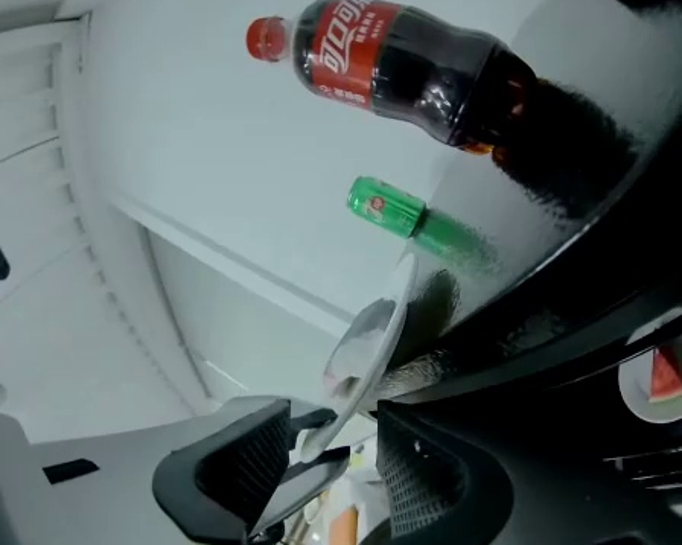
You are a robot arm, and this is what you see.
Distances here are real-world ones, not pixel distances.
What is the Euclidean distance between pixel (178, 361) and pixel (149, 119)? Straight line: 2.662 metres.
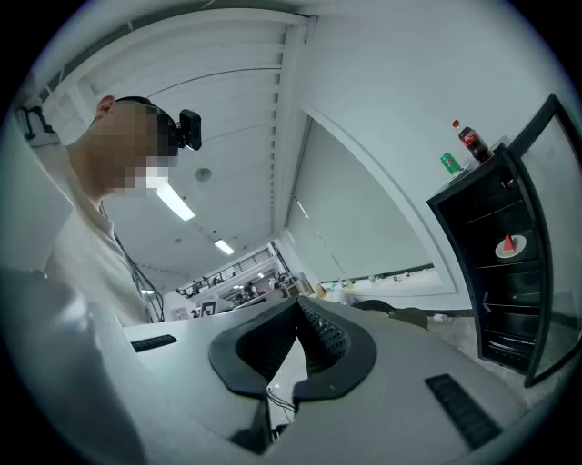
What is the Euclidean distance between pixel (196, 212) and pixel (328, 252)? Straight line: 2.647 metres.
